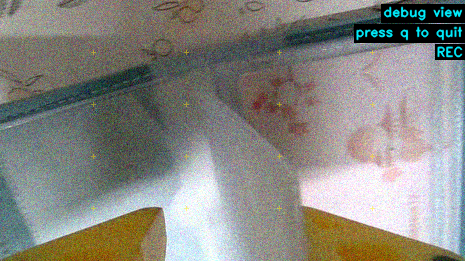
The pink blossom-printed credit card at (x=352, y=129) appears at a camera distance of 11 cm.
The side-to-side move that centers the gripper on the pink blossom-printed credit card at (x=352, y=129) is 4 cm right.
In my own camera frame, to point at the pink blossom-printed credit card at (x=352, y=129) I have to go up.
